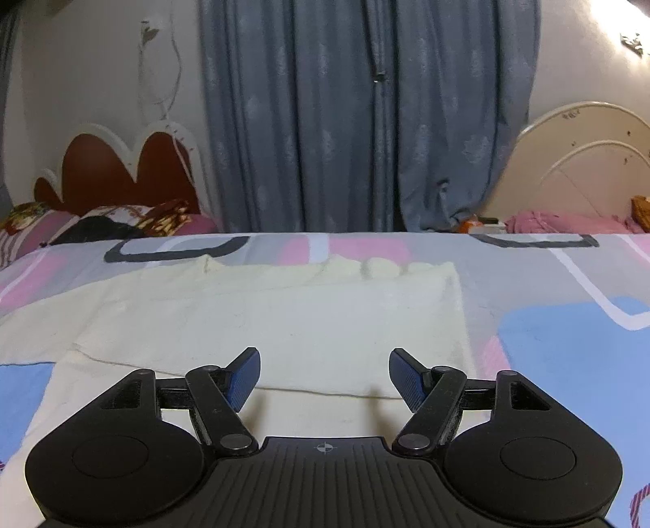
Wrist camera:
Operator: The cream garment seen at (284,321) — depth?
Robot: 25.5 centimetres
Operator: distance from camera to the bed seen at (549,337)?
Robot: 21.1 centimetres
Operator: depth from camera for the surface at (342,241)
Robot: 37.7 centimetres
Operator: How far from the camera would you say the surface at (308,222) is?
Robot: 122.7 centimetres
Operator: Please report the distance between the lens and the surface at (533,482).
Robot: 3.7 centimetres
